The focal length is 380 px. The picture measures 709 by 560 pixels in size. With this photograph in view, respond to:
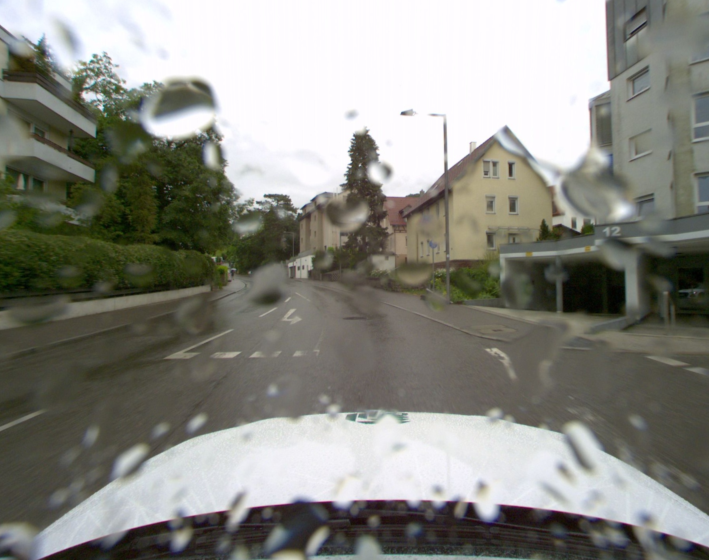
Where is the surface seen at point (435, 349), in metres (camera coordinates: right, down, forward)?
(1.56, 1.30, 7.28)

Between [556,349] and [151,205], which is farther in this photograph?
[151,205]

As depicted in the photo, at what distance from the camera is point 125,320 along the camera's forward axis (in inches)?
501

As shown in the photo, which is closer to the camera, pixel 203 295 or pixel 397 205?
pixel 203 295

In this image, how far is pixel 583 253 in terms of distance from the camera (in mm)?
15136

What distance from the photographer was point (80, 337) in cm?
970

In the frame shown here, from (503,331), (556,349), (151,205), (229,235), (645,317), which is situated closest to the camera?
(556,349)

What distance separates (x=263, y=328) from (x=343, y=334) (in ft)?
8.56

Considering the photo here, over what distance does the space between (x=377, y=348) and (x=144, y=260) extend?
12670 mm

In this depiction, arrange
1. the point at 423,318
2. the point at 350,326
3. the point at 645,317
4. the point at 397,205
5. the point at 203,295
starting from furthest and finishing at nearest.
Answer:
the point at 397,205, the point at 203,295, the point at 645,317, the point at 423,318, the point at 350,326

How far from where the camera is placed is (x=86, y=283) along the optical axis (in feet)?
42.9

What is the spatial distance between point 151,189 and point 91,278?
9401 mm

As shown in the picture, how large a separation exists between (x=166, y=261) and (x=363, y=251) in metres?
25.0

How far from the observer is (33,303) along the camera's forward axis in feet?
35.3

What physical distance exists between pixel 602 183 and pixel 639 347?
1543cm

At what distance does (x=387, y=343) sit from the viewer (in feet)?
26.3

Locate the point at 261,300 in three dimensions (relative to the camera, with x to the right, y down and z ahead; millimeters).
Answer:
(-5090, 1106, 21436)

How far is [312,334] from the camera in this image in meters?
9.62

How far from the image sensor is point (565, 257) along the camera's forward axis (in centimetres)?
1696

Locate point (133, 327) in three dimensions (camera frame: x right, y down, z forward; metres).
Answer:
(-6.57, 1.38, 11.84)

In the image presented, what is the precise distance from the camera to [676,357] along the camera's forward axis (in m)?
5.61

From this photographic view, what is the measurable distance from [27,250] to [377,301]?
13.0m

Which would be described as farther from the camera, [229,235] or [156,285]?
[229,235]
